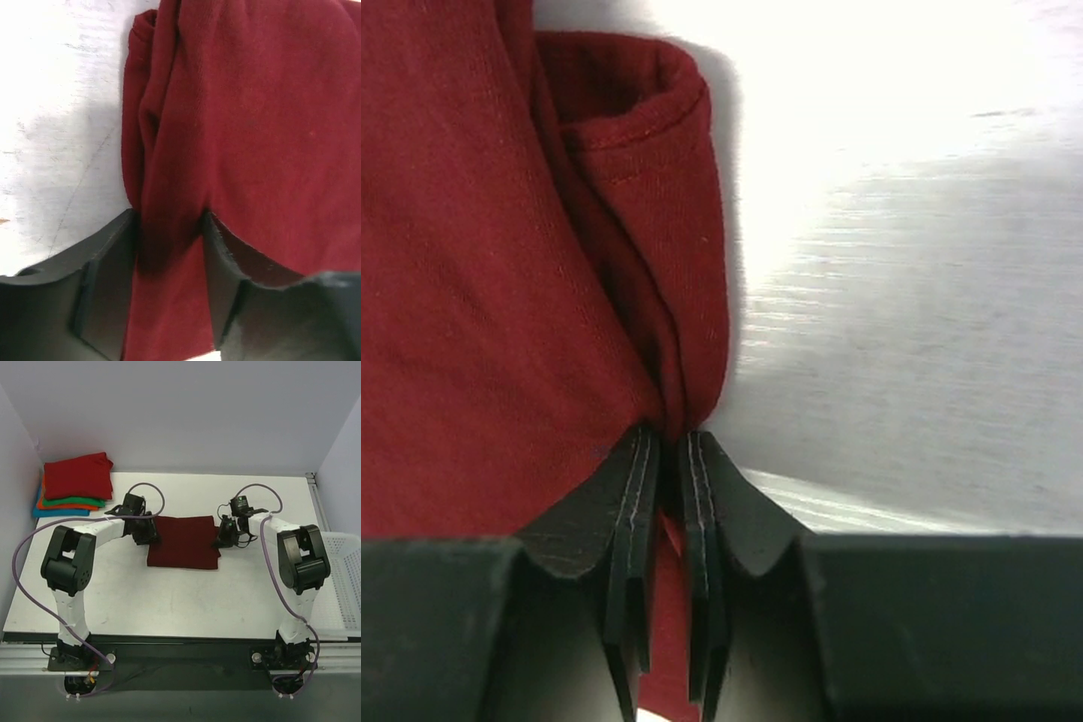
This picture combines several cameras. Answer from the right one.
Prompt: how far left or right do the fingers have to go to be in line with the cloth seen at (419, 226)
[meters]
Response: left by 0.057 m

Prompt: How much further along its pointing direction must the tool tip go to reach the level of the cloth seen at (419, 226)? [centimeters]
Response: 3.3 cm

